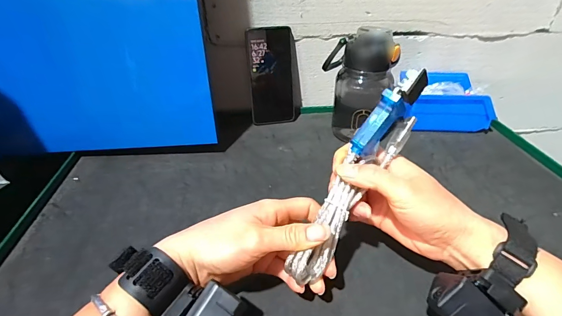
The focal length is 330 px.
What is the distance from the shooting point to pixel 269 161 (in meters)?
0.50

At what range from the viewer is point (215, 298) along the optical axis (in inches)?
9.84

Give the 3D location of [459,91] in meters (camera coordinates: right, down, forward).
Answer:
(0.300, -0.112, 0.559)

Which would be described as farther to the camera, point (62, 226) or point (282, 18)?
point (282, 18)

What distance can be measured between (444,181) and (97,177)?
0.49m

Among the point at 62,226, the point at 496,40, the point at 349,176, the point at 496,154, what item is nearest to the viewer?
the point at 349,176

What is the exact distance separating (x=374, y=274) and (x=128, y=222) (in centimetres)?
28.9

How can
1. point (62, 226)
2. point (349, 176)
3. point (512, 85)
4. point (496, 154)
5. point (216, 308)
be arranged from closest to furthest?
point (216, 308) → point (349, 176) → point (62, 226) → point (496, 154) → point (512, 85)

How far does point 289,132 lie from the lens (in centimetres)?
57.8

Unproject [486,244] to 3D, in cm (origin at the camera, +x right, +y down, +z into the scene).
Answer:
(16.3, 6.9, 26.3)

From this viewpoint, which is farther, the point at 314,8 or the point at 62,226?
the point at 314,8

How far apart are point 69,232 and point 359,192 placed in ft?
1.10

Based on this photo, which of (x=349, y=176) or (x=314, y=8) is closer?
(x=349, y=176)

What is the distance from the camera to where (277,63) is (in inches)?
31.92

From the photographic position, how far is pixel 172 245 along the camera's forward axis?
10.10 inches

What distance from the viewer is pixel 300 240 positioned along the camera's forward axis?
264 millimetres

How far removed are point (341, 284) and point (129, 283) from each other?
0.19 m

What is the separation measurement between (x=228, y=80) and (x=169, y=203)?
0.25 m

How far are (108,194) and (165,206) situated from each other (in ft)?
0.29

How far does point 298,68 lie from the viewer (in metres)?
0.60

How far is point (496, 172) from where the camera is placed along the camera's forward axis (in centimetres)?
47.2

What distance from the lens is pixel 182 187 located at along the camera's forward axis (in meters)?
0.45

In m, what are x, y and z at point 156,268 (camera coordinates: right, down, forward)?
(-0.091, 0.081, 0.243)
